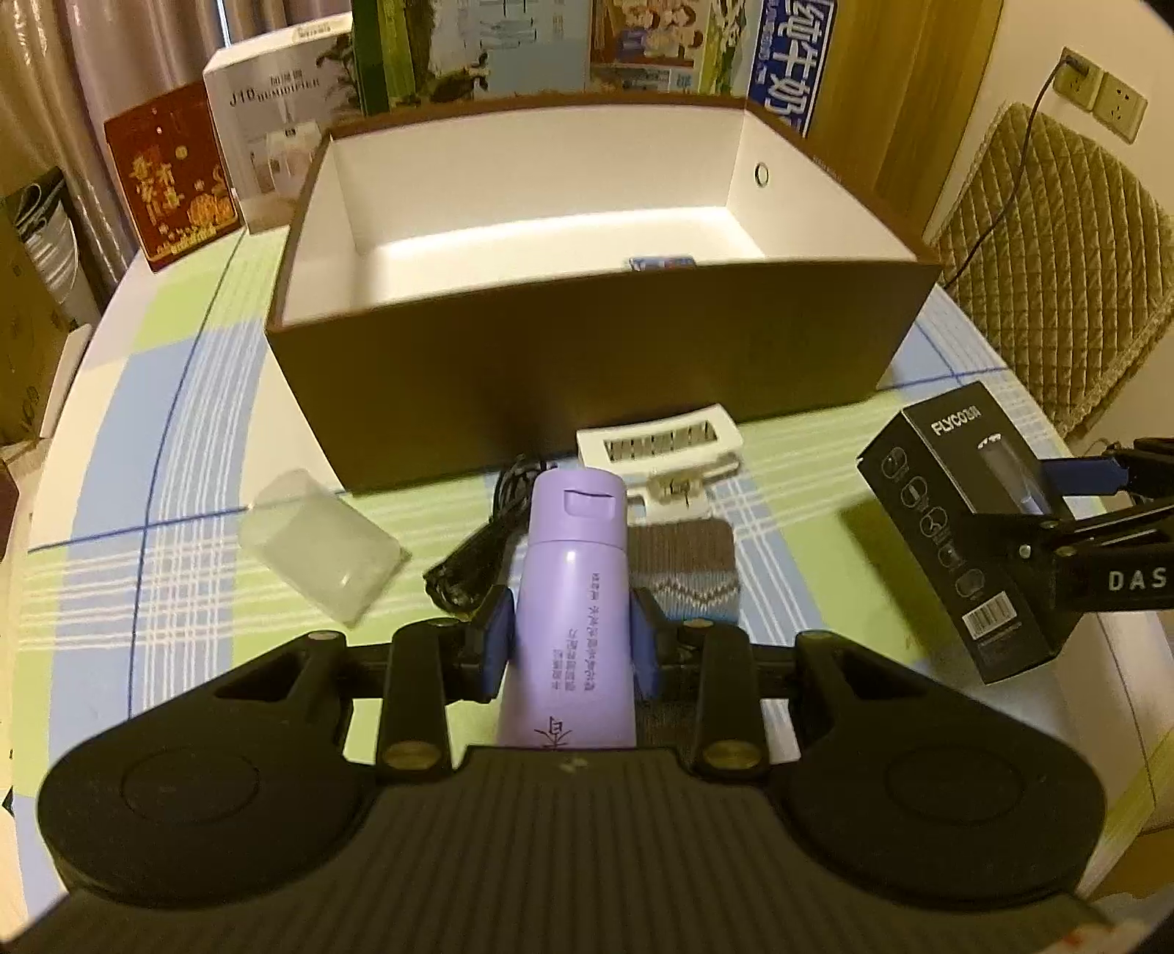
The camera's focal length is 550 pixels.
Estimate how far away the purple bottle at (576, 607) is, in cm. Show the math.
Real size ≈ 2.9 cm
Opposite edges: (516, 607), (629, 607)
Size in pixels = 629 − 516 = 113 px
Distance = focal length × real size ÷ size in pixels = 550 × 2.9 ÷ 113 = 14.1 cm
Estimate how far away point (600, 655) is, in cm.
12.7
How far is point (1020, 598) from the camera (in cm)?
15.4
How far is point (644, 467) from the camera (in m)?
0.268
